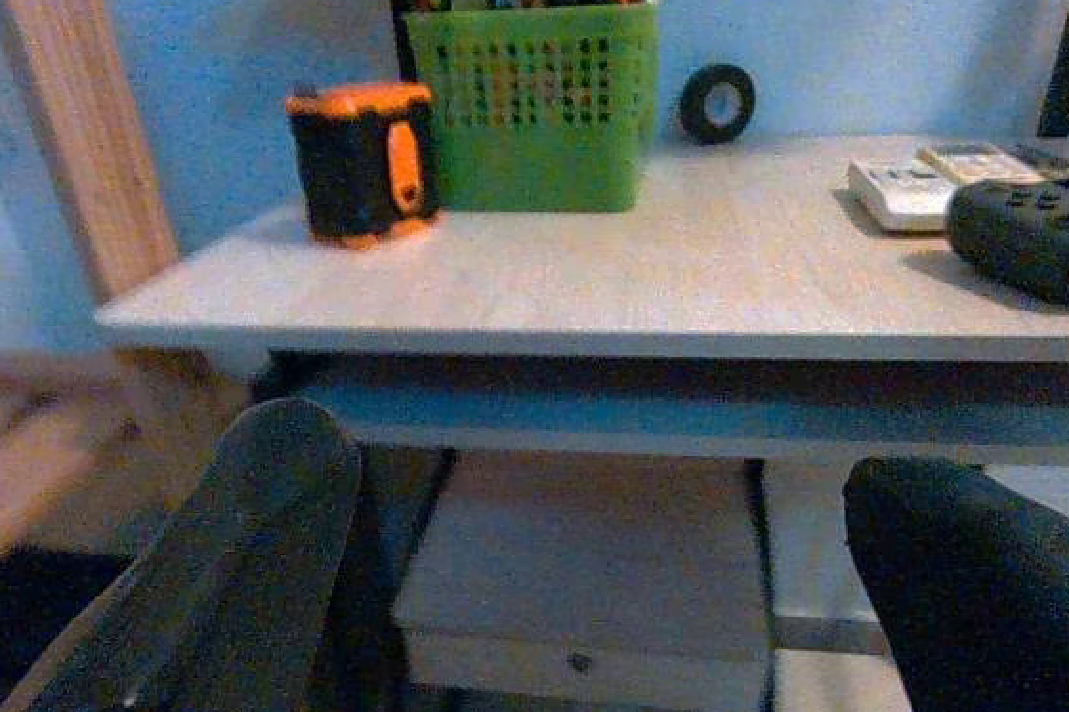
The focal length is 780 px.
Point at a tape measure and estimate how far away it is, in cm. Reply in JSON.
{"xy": [363, 159], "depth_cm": 43.2}
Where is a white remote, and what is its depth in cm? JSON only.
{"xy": [903, 191], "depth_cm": 42.7}
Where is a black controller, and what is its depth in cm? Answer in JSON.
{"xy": [1047, 231], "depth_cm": 31.7}
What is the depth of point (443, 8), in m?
0.467
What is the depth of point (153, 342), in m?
0.376
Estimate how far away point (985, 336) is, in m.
0.304
